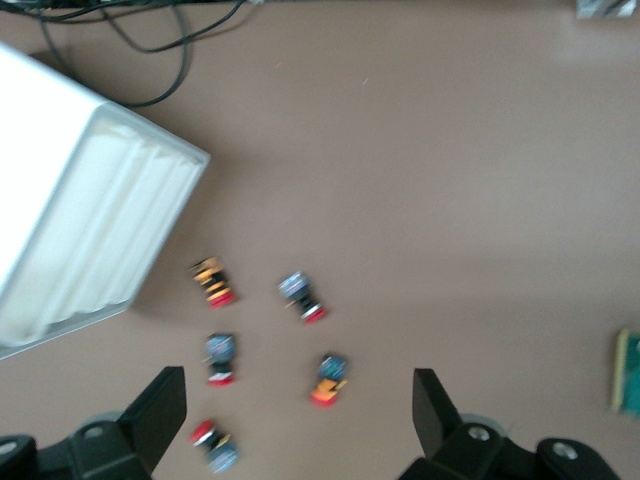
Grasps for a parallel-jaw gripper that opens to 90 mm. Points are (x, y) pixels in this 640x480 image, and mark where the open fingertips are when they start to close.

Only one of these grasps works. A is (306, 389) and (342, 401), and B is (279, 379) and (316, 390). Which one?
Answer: A

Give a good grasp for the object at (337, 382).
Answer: [[308, 373], [349, 389]]

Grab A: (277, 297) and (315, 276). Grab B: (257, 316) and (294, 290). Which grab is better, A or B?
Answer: A

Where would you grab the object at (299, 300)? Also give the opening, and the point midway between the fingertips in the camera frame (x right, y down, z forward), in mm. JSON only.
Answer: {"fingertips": [[288, 306], [317, 287]], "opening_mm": 56, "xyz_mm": [-31, 83, 614]}

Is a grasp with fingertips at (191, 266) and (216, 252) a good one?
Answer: No

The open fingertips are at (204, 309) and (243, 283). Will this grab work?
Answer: Yes

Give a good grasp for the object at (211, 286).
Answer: [[200, 257], [223, 307]]

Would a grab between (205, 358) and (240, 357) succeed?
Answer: Yes

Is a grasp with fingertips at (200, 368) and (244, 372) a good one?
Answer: Yes

